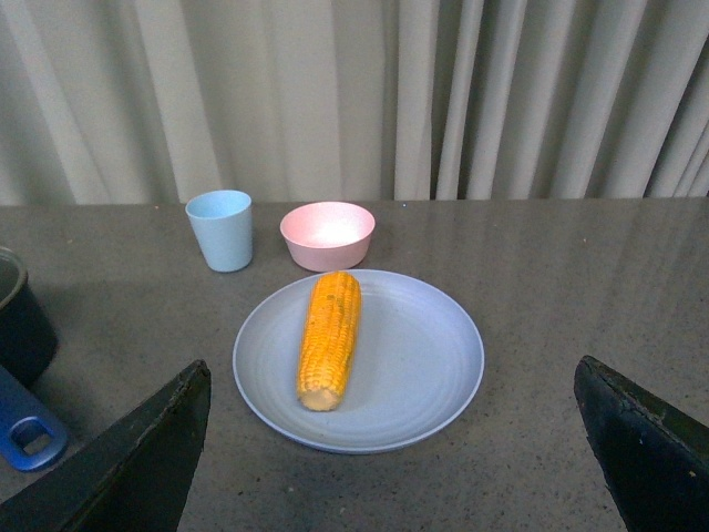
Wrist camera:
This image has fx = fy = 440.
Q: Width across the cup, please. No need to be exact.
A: 66 millimeters
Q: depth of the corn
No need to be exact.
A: 380 millimeters
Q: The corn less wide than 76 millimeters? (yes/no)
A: yes
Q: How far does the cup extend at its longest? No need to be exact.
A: 106 millimeters
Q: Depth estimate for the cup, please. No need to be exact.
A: 508 millimeters
